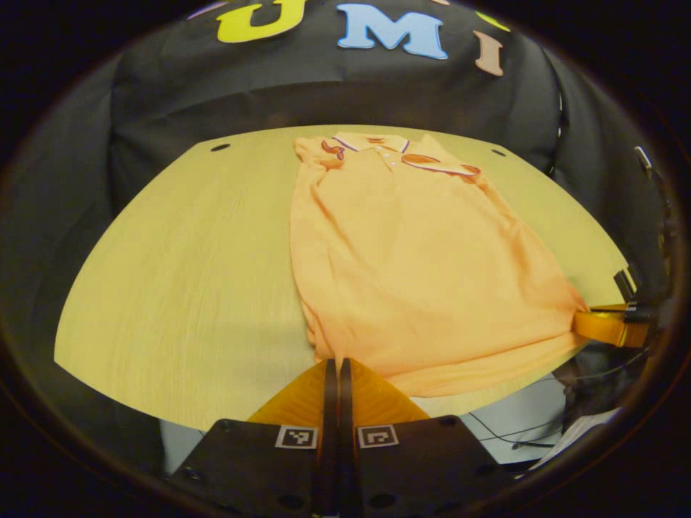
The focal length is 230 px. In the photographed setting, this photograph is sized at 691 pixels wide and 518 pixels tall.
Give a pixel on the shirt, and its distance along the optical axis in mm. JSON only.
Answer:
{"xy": [412, 266], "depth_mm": 219}

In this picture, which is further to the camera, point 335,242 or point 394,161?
point 394,161

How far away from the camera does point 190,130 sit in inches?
22.91

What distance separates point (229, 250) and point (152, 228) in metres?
0.19

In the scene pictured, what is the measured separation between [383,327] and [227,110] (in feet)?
2.87

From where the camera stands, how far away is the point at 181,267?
21.5 centimetres

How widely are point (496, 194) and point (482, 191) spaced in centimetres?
2.7

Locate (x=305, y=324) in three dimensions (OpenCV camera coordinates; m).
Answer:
(-0.032, 0.060, 0.178)

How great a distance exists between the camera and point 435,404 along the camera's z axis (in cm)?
12.6

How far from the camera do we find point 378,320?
0.18 m

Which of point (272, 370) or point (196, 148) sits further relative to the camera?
point (196, 148)

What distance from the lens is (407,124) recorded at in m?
0.67

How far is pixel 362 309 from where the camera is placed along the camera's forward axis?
18.5cm

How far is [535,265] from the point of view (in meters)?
0.21

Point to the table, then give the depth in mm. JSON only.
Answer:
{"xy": [201, 273], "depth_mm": 211}

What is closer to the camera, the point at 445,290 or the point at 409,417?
the point at 409,417

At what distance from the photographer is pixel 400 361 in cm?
15.1

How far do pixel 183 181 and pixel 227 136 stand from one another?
380 mm

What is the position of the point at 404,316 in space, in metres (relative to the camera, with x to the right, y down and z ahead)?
(0.049, 0.053, 0.180)
